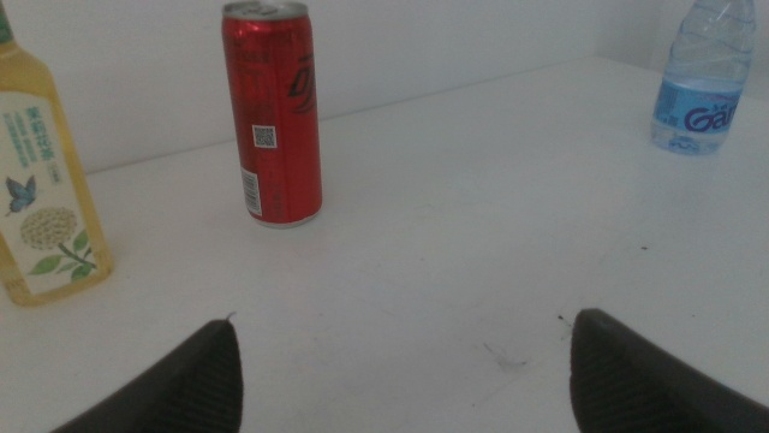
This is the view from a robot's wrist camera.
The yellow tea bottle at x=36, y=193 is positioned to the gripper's left.
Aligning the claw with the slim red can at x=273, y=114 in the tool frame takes 2.9 in to the left and 0.1 in up.
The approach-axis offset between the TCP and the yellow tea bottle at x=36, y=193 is 7.3 in.
